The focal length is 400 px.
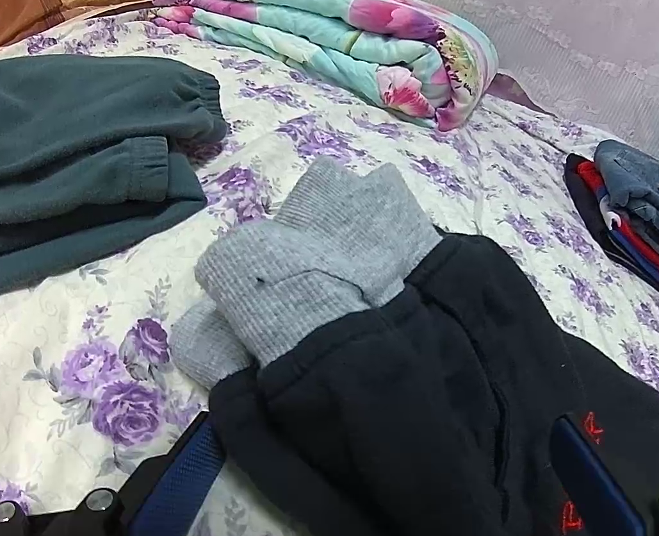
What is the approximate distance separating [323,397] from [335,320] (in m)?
0.017

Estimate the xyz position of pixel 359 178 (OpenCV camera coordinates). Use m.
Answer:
(0.010, -0.030, 0.131)

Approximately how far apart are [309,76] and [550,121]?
489 mm

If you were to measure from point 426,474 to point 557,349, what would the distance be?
0.306ft

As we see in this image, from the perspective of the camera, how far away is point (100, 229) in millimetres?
136

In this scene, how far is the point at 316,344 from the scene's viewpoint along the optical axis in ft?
0.271

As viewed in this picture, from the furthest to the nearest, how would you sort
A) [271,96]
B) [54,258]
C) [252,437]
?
1. [271,96]
2. [54,258]
3. [252,437]

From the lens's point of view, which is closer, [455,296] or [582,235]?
[455,296]

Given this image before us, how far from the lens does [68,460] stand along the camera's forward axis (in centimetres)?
7.5

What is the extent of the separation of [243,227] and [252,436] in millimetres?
50

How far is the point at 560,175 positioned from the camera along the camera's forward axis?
20.05 inches

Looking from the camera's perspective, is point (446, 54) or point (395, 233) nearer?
point (395, 233)

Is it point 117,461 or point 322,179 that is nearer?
point 117,461

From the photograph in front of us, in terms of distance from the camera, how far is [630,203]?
34.1cm

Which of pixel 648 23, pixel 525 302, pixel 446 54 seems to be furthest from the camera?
pixel 648 23

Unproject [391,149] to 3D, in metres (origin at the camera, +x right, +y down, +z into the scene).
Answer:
(0.044, -0.088, 0.279)

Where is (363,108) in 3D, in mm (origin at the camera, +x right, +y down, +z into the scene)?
(27, -145, 337)

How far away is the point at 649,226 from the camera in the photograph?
33.4cm

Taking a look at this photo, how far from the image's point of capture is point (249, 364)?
10.0cm

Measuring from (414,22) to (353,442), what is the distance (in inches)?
15.18

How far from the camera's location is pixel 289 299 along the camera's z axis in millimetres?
88

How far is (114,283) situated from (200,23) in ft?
1.345

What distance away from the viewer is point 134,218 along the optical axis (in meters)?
0.148
